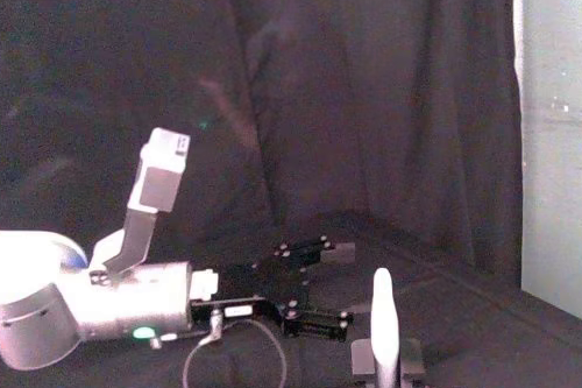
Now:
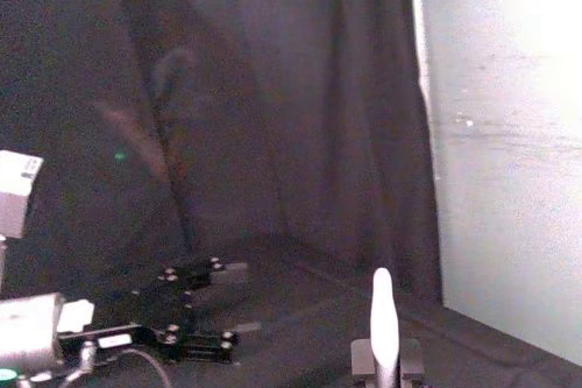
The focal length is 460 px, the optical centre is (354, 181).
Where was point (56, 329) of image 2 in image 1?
[189, 296]
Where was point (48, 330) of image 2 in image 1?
[183, 296]
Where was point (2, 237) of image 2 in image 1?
[155, 210]
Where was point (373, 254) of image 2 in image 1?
[453, 237]
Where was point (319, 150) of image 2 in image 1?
[405, 130]
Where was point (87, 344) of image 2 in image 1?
[215, 312]
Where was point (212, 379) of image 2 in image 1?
[313, 351]
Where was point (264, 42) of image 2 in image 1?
[357, 18]
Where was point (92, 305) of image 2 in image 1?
[216, 275]
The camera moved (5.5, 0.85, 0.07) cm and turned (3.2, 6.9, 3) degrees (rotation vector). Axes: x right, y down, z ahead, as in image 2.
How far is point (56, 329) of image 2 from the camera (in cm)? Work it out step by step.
Match in image 1: (189, 296)
Lens distortion: small
Corrected for the turn = (189, 296) rotated by (-3.2, -6.9, -3) degrees = (127, 341)
Shift in x = 127 - 56 = 71 px
Pixels from centre = 127 - 354 = -227 px
Depth = (focal length * move right - pixels from centre * move ahead) / shift = (460 * 5.5 - (-227) * 0.07) / 71 = (2530 - (-15.89)) / 71 = 2545.89 / 71 = 35.9 cm
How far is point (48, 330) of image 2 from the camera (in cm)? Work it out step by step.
Match in image 1: (183, 296)
Lens distortion: small
Corrected for the turn = (183, 296) rotated by (-3.2, -6.9, -3) degrees = (121, 342)
Shift in x = 121 - 48 = 73 px
Pixels from centre = 121 - 354 = -233 px
Depth = (focal length * move right - pixels from centre * move ahead) / shift = (460 * 5.5 - (-233) * 0.07) / 73 = (2530 - (-16.31)) / 73 = 2546.31 / 73 = 34.9 cm
